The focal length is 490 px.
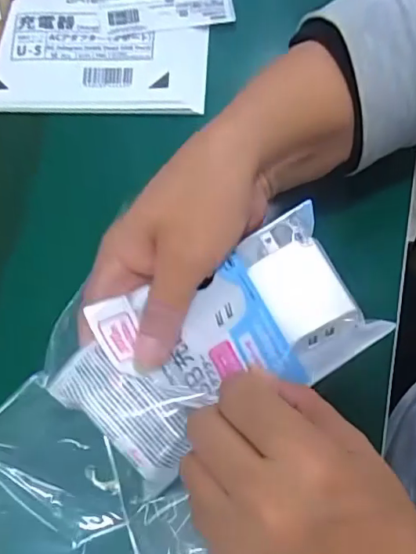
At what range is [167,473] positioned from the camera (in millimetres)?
246

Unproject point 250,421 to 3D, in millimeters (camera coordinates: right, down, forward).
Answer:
(16, 56, 173)

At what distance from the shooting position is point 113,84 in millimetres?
409

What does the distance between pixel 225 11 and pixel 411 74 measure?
0.197 m

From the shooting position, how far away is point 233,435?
17.5 centimetres

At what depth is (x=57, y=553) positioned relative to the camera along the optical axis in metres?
0.232

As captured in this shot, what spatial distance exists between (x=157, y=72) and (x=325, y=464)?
329 millimetres

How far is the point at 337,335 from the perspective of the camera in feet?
0.799

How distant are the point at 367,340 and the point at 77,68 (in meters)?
0.299

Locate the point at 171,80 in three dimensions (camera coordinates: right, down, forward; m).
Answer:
(-0.023, -0.122, 0.407)

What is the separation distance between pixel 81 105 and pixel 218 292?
0.694ft

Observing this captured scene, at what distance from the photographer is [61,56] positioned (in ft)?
1.404

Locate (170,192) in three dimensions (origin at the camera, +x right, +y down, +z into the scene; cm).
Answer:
(-1.7, -3.2, 25.9)

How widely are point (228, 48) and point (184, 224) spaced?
21.2 cm

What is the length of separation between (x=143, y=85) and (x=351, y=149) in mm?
174

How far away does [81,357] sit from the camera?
0.878ft

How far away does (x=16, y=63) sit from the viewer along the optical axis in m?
0.427

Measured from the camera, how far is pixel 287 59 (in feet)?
0.937
